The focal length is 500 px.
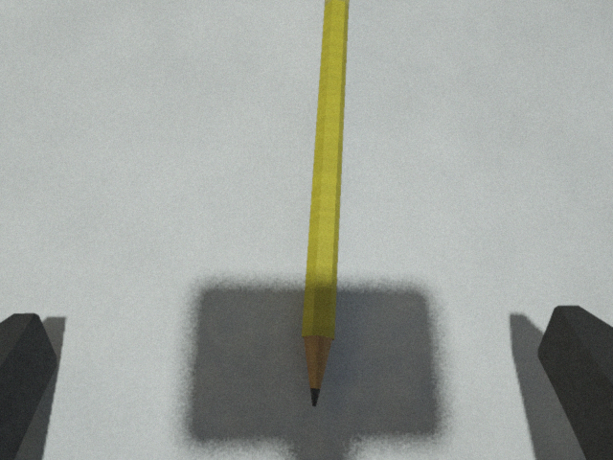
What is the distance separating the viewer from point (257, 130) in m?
0.14

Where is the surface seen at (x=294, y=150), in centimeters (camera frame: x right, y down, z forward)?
(-0.3, -2.2, 13.6)

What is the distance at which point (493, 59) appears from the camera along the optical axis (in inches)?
6.29

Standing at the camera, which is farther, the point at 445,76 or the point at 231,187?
the point at 445,76

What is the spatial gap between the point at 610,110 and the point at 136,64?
5.77 inches

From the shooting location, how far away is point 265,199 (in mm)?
129

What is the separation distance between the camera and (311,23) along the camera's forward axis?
0.15 m

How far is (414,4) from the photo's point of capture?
0.16 metres

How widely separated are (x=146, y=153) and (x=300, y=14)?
0.07 meters

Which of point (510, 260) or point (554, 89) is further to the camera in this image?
point (554, 89)

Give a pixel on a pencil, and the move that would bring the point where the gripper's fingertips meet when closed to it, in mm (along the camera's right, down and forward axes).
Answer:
[326, 196], offset (6, -29, 21)

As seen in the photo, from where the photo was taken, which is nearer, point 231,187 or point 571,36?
point 231,187

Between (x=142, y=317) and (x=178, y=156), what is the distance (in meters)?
0.04

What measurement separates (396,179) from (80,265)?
0.08 meters

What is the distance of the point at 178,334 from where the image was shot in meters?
0.11

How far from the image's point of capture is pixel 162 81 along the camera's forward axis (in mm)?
137

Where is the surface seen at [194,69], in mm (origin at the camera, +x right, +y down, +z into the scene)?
(-32, -45, 141)

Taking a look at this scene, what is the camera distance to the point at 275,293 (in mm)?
120
